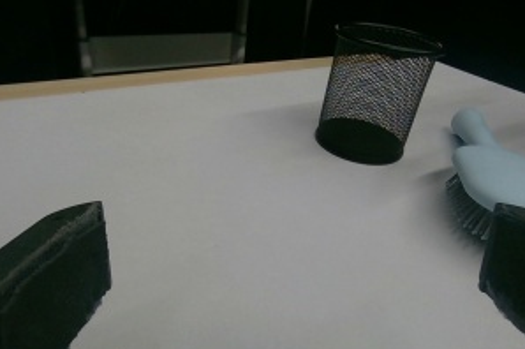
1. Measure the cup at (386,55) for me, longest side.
126 millimetres end to end.
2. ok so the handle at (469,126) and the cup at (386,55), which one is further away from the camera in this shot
The farther one is the handle.
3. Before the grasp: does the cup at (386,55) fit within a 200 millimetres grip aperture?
yes
